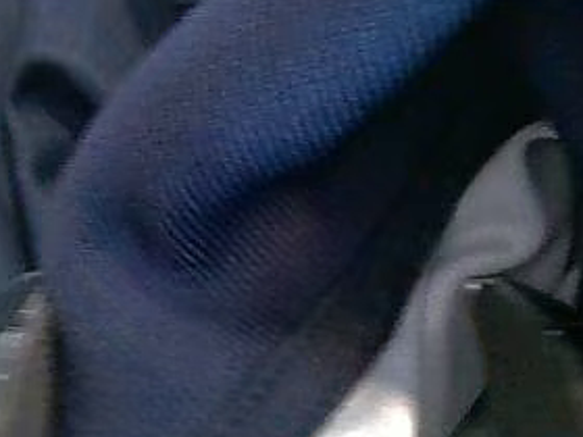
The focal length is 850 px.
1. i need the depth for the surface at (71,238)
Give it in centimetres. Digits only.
9.3
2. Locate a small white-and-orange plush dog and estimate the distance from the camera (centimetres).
Small white-and-orange plush dog not visible
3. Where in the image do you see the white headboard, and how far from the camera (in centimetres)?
Not in this picture
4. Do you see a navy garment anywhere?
Yep
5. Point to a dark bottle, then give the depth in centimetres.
Not visible
